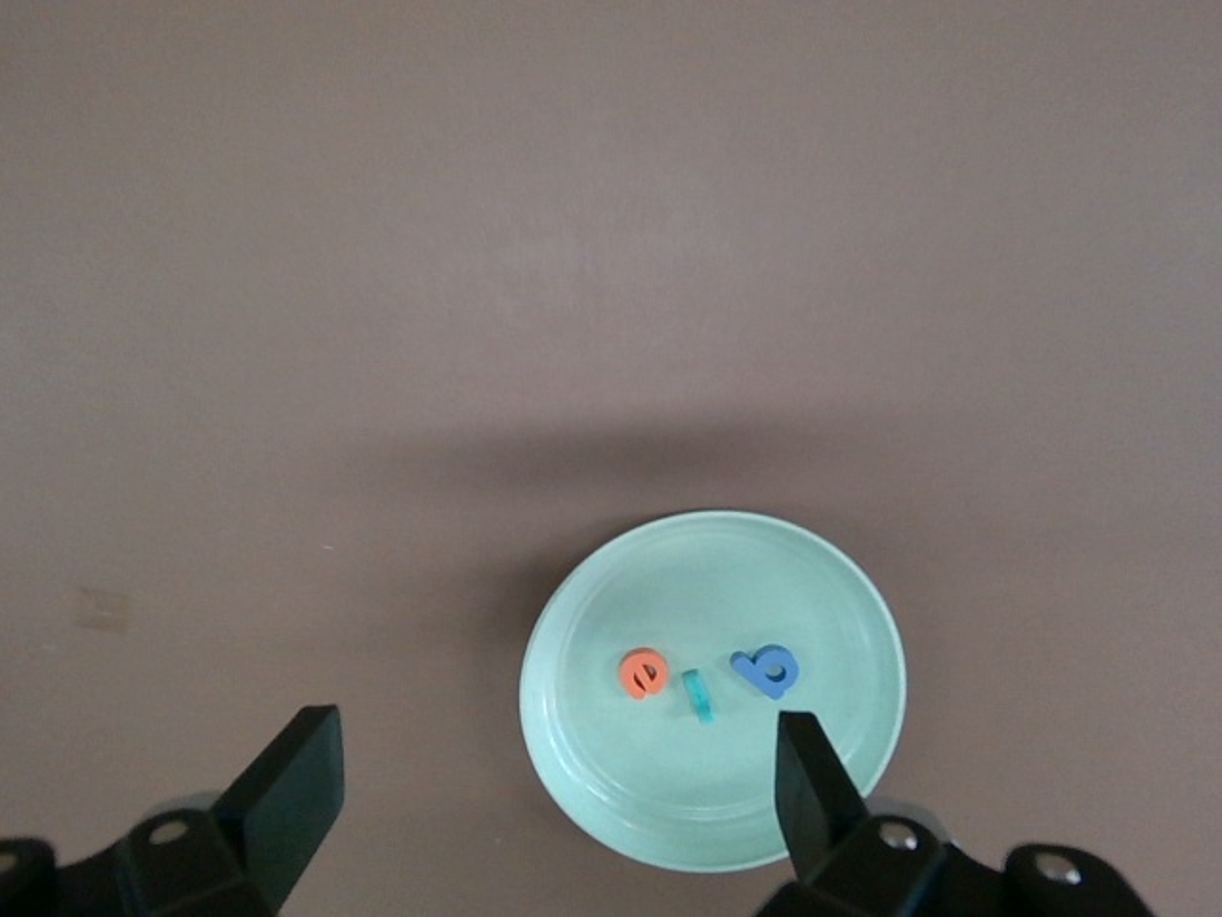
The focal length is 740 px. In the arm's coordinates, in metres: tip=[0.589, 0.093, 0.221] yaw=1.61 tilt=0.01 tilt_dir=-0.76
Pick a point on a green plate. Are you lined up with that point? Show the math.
Green plate: pixel (841, 612)
Spot straight below the gripper: (594, 524)
Gap right in the picture ≈ 0.126 m
Gap up in the picture ≈ -0.047 m
Picture right, in the arm's axes = (cos(yaw), sin(yaw)) = (cos(1.61), sin(1.61)) = (-0.039, 0.999)
Picture up, in the arm's axes = (-sin(yaw), cos(yaw)) = (-0.999, -0.039)
Move = gap right × picture right + gap up × picture up = 0.126 × (-0.039, 0.999) + (-0.047) × (-0.999, -0.039) = (0.042, 0.128) m
Target = tip + move = (0.589, 0.093) + (0.042, 0.128) = (0.631, 0.221) m
Length of the move = √(0.042² + 0.128²) = 0.135 m
Lined up (within 0.02 m)? 0.135 ≥ 0.02, so no
